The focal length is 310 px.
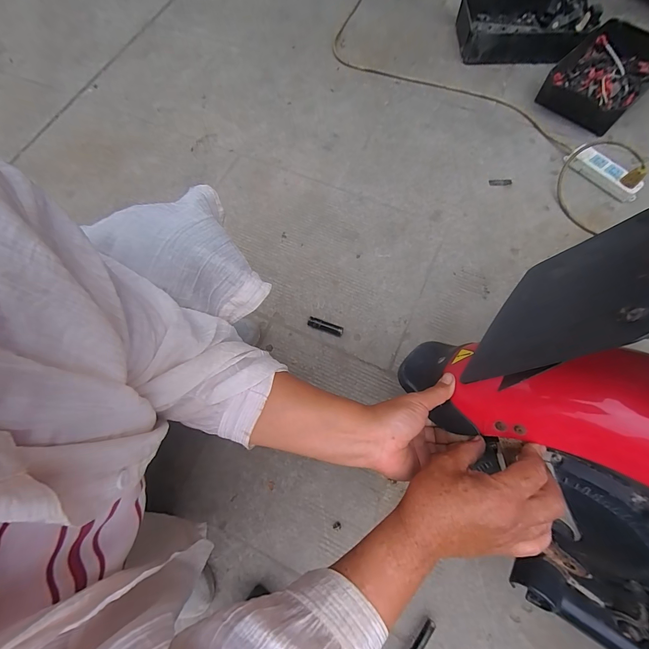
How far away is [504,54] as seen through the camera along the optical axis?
38.46 inches

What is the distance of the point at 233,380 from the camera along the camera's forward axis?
29.2cm

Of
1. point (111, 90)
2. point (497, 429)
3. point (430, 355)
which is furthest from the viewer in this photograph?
point (111, 90)

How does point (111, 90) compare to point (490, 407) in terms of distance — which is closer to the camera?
point (490, 407)

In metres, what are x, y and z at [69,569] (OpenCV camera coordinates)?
(-0.169, 0.162, 0.207)

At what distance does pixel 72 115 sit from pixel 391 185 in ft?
3.343

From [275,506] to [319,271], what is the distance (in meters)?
0.496

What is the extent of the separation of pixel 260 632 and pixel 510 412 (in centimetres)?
28.0

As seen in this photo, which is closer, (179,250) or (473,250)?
(179,250)

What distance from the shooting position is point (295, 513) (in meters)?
0.573

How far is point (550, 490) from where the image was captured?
264mm

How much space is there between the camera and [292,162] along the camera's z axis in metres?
0.871

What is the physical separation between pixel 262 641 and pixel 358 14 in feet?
5.531

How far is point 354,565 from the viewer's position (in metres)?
0.250

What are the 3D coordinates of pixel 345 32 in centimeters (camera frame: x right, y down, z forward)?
(7.6, -104.7, 113.4)

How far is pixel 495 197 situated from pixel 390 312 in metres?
0.432

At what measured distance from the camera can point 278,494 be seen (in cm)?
58.4

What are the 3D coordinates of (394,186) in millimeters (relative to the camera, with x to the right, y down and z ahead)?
(183, -362, 830)

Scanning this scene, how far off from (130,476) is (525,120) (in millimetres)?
1206

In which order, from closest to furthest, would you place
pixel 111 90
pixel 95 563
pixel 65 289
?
pixel 65 289, pixel 95 563, pixel 111 90

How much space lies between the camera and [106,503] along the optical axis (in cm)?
21.3

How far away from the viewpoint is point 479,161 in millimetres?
848

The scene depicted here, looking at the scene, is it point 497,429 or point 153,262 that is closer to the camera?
point 153,262
